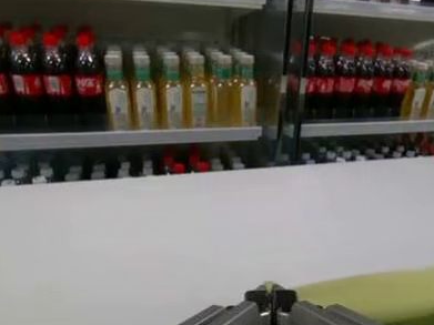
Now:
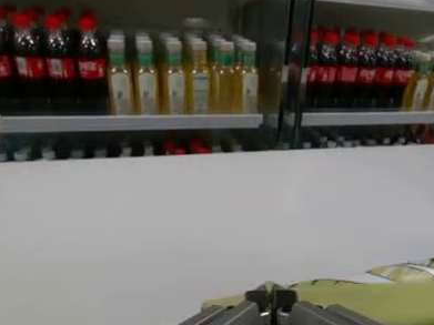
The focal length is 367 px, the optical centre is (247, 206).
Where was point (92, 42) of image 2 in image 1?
[89, 59]
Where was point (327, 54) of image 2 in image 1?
[325, 65]
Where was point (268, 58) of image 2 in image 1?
[266, 70]
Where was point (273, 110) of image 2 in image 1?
[272, 122]
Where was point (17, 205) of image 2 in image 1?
[15, 233]
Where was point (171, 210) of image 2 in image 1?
[174, 234]
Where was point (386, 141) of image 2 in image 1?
[385, 150]
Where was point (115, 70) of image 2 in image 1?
[113, 86]
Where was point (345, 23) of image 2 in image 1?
[341, 34]
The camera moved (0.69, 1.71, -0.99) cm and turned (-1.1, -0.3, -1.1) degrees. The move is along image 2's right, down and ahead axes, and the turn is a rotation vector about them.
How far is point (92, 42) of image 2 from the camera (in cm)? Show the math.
Match in image 1: (89, 59)
Lens distortion: small
Corrected for the turn = (89, 59) rotated by (1.1, 0.3, 1.1) degrees = (93, 48)
Disparity in y = 48 - 42 = 6 px, too small to triangulate
Depth ~ 90.5 cm
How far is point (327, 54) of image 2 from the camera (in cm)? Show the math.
Match in image 1: (325, 65)
Lens distortion: small
Corrected for the turn = (325, 65) rotated by (1.1, 0.3, 1.1) degrees = (330, 58)
Disparity in y = 58 - 54 = 4 px, too small to triangulate
Depth ~ 111.1 cm
